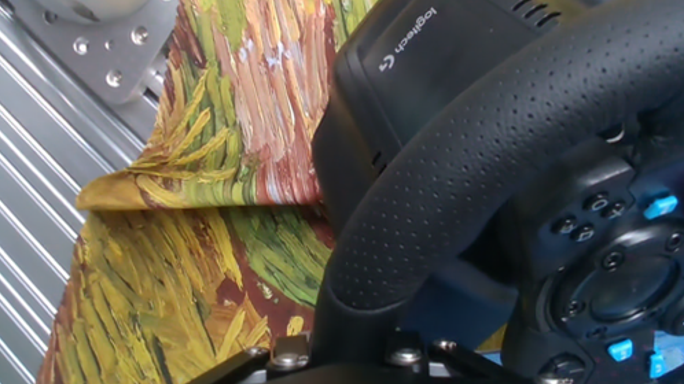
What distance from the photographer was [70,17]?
544 millimetres

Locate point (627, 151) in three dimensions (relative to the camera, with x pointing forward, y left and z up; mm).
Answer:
(209, -97, 14)

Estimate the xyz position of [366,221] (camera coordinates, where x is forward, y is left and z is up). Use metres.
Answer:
(0.197, -0.008, -0.009)

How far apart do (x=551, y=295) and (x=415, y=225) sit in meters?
0.089

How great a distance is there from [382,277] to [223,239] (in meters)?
0.354

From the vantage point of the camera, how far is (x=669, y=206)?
0.225 metres

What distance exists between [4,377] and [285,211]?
40.1 cm

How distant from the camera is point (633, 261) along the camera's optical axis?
23.8 centimetres

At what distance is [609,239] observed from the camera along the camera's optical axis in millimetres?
231

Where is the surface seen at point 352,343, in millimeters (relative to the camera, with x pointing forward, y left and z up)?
(210, -4, -51)

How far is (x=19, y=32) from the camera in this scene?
0.610 meters

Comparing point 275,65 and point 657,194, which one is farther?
point 275,65

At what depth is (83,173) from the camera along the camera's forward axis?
0.600 m

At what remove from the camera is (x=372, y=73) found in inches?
14.12

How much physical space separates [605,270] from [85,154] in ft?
1.642

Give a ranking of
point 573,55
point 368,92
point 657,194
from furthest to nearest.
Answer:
1. point 368,92
2. point 657,194
3. point 573,55

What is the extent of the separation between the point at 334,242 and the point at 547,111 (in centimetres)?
32.9

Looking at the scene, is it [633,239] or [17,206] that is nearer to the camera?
[633,239]

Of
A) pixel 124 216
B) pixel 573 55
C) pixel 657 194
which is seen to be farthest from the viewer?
pixel 124 216

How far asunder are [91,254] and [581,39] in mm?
530

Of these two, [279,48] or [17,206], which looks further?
[17,206]

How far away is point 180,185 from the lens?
506 millimetres

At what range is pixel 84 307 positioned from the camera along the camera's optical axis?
60.9 cm
